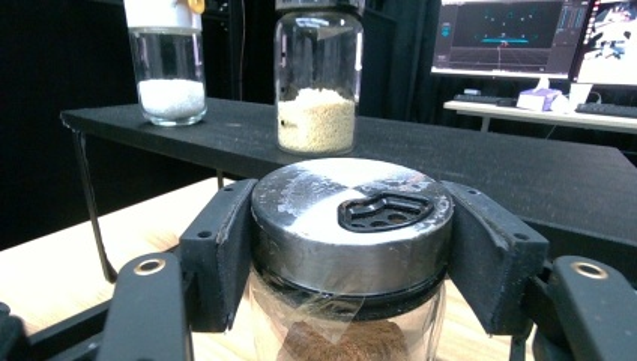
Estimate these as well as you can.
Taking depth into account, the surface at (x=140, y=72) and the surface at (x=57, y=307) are 299 millimeters apart.
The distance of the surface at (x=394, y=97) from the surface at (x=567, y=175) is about 2018 millimeters.
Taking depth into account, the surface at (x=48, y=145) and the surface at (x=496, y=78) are 1867 millimeters apart.
